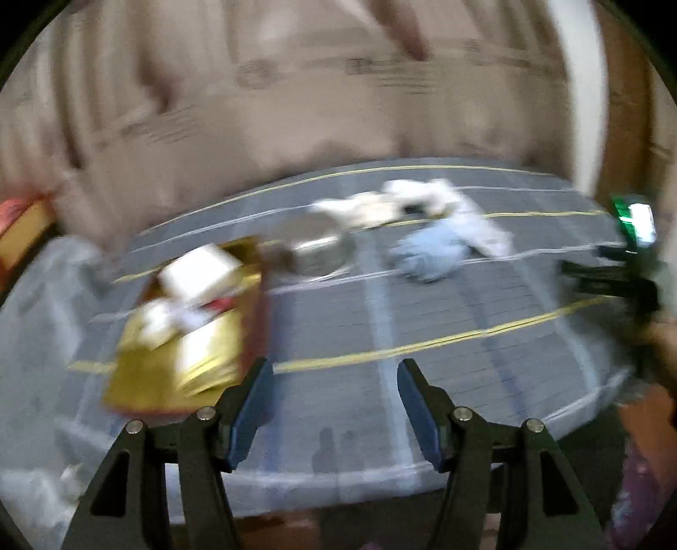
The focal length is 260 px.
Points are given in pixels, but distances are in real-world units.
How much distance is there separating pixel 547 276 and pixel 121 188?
87.3 cm

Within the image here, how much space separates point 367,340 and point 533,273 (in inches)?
9.06

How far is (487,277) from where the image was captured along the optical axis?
0.270m

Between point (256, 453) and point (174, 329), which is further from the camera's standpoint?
point (174, 329)

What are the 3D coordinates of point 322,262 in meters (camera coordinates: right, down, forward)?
(-0.014, -0.037, 0.329)

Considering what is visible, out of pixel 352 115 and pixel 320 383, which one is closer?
pixel 320 383

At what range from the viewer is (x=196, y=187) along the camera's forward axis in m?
0.575

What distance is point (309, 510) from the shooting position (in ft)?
0.480

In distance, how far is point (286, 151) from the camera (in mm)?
522

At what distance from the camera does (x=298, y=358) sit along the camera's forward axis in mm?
247

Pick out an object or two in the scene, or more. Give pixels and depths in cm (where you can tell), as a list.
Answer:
- shiny metal bowl [317, 250]: 32.3 cm
- lit screen [642, 220]
- gold box [211, 354]

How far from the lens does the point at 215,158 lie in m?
0.519

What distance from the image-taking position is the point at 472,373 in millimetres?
195

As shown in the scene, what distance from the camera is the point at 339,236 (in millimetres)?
316

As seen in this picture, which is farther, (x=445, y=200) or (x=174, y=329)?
(x=445, y=200)

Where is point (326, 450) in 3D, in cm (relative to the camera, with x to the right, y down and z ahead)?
(-0.5, 12.5, 17.7)

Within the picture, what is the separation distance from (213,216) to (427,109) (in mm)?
557

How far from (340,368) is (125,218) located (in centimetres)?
68.7
